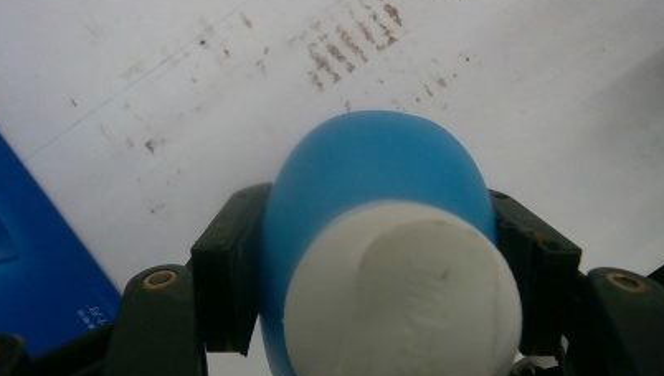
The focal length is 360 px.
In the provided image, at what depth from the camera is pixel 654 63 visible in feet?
0.756

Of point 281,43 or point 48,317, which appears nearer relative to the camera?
point 48,317

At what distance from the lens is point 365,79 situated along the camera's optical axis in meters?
0.232

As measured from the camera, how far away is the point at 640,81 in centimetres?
23.1

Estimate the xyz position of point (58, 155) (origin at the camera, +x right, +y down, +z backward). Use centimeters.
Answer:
(-18.1, -2.1, -23.5)

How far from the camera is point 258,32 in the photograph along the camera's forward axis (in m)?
0.231

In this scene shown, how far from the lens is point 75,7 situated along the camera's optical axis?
0.232m

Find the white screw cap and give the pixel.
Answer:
(403, 299)

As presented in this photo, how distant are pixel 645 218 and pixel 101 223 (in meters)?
0.360

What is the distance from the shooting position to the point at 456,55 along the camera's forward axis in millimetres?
231

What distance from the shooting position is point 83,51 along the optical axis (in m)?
0.233

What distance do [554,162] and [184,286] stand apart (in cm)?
24.3

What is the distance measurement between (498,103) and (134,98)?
0.779 ft

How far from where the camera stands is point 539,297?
77 mm

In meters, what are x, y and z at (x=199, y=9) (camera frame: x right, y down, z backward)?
(-0.086, -0.116, -0.231)

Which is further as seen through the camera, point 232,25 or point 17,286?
point 232,25
